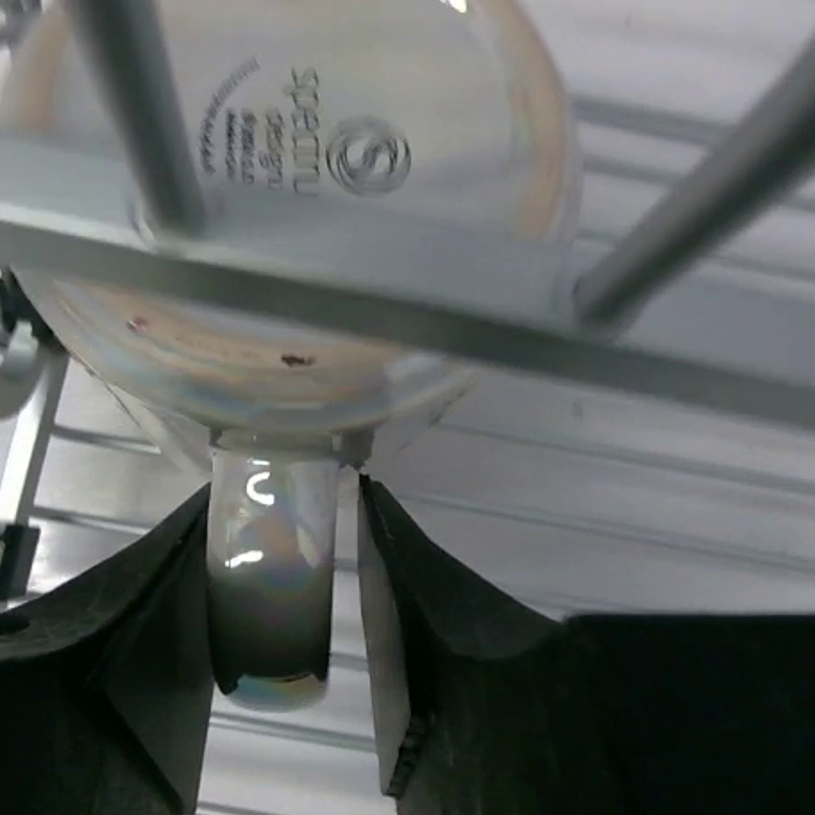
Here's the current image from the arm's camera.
What's the spacing between the jaw tips and the handle at pixel column 270, row 549 (mm)? Leave out the unit.
44
